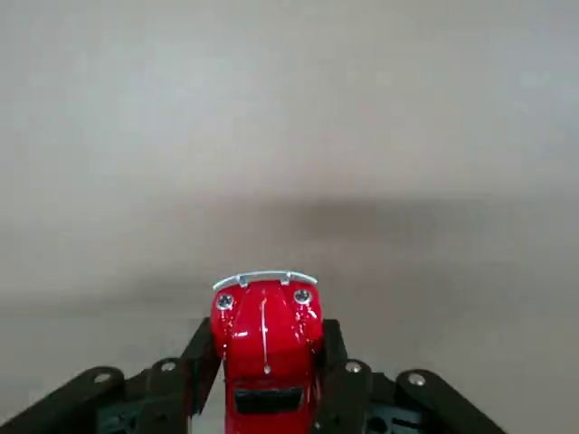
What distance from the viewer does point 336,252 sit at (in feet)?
0.81

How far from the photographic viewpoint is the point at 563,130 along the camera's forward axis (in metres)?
0.23

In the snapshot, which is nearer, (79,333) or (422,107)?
(422,107)

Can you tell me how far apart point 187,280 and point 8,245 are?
0.418 feet

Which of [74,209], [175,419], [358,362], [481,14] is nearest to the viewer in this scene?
[175,419]

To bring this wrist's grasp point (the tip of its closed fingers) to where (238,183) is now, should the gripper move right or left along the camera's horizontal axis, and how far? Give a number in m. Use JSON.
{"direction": "left", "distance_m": 0.027}

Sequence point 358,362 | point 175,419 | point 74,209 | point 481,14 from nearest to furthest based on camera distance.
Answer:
point 175,419 < point 358,362 < point 481,14 < point 74,209

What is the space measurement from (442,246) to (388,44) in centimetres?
13.9

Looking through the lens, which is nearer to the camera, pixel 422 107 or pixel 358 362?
pixel 358 362

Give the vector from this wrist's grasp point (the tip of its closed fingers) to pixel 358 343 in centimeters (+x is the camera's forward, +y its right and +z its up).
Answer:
(10.3, 5.8, -3.9)

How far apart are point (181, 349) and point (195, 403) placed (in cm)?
15.8

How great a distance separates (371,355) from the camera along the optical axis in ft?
0.85

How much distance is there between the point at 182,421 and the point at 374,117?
20.5 cm

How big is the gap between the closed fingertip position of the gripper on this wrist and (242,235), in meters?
0.10

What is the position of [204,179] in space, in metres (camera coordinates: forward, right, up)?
(0.234, -0.058, 0.028)

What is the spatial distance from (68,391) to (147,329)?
169mm

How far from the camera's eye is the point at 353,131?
230mm

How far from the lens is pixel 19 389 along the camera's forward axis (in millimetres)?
264

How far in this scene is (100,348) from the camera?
0.848 feet

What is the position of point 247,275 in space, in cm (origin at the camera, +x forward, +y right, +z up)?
(14.8, -1.8, -2.2)

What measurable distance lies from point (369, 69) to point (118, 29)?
160 mm

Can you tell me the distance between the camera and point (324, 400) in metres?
0.08

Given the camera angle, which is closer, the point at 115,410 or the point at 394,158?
the point at 115,410

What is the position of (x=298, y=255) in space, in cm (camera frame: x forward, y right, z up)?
(24.5, 0.5, -2.3)

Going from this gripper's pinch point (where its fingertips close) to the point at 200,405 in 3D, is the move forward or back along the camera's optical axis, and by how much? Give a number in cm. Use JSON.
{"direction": "back", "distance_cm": 3.9}

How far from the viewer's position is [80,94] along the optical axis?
0.23 meters

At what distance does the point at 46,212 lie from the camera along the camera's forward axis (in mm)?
239
